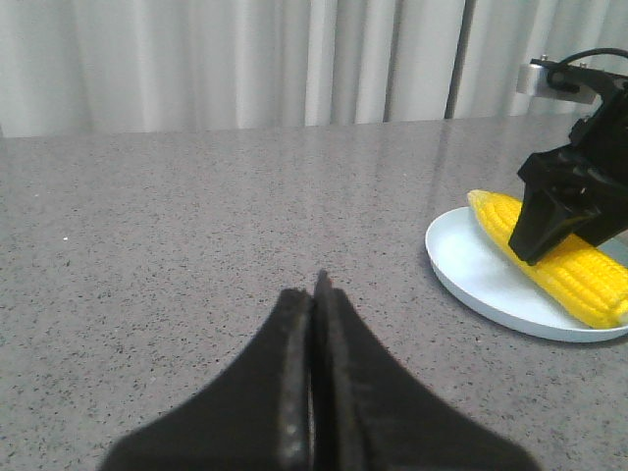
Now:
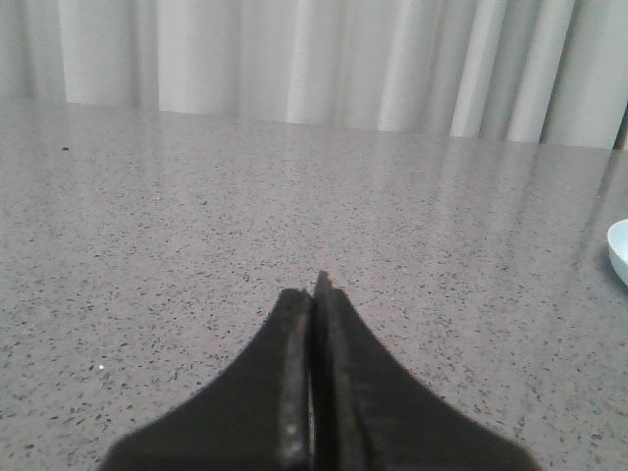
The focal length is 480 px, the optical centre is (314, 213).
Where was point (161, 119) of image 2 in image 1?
[2, 148]
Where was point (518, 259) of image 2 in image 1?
[360, 268]
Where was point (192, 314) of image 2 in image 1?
[72, 403]
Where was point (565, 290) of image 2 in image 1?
[395, 294]
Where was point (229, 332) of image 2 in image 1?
[109, 415]
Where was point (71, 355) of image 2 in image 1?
out of view
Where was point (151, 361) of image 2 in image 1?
[41, 465]
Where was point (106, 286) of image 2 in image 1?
out of view
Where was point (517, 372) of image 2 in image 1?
hidden
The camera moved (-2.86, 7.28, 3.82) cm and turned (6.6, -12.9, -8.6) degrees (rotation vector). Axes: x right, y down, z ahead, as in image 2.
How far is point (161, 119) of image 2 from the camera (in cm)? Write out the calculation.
Same point in image 1: (2, 148)
Lens distortion: small
Corrected for the turn = (2, 148) rotated by (-6.6, 12.9, 8.6) degrees = (148, 175)
Parallax in y = 175 - 119 = 56 px
Pixels from centre = 175 - 213 = -38 px
Depth = (focal length · move down - pixels from centre · move ahead) / parallax = (480 · 7.28 - (-38) · 3.82) / 56 = (3494.4 - (-145.16)) / 56 = 3639.56 / 56 = 65.0 cm
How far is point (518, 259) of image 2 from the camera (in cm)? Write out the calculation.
Same point in image 1: (360, 268)
Lens distortion: small
Corrected for the turn = (360, 268) rotated by (-6.6, 12.9, 8.6) degrees = (461, 344)
Parallax in y = 344 - 259 = 85 px
Pixels from centre = 344 - 213 = 131 px
Depth = (focal length · move down - pixels from centre · move ahead) / parallax = (480 · 7.28 - 131 · 3.82) / 85 = (3494.4 - 500.42) / 85 = 2993.98 / 85 = 35.2 cm
